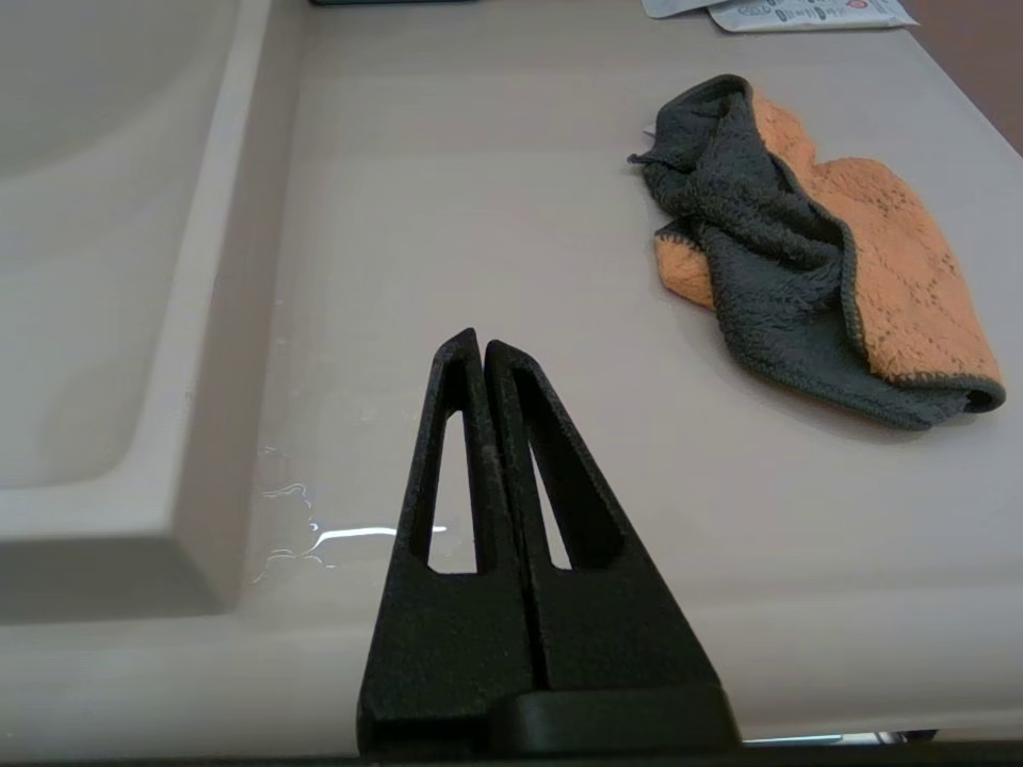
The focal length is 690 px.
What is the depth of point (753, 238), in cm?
28.3
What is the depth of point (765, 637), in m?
0.218
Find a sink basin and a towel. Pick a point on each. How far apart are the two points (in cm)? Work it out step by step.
Sink basin: pixel (2, 147), depth ≈ 39.3 cm
Towel: pixel (802, 243), depth ≈ 27.4 cm
Difference in the image plane ≈ 40.9 cm
Depth difference = 39.3 - 27.4 = 11.9 cm
Distance = sqrt(difference in the image plane^2 + depth difference^2) = sqrt(40.9^2 + 11.9^2) = 42.6 cm
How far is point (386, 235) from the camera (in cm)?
31.0
